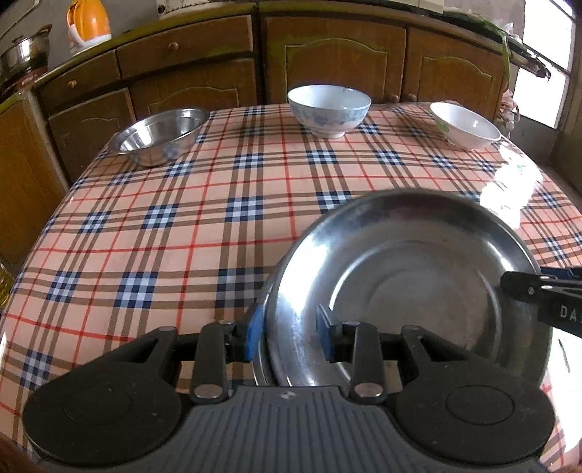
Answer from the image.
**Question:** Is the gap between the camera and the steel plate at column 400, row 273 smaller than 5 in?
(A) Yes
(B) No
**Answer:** B

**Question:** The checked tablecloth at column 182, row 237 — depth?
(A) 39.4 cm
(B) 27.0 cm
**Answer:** B

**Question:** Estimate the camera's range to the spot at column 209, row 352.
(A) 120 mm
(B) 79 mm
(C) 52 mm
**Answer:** B

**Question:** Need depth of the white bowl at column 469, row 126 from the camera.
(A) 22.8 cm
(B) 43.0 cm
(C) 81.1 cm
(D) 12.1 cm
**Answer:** B

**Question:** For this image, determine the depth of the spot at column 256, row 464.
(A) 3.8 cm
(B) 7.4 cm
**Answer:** A

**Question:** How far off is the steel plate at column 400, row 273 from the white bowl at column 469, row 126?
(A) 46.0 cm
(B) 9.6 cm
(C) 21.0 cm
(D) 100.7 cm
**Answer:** A

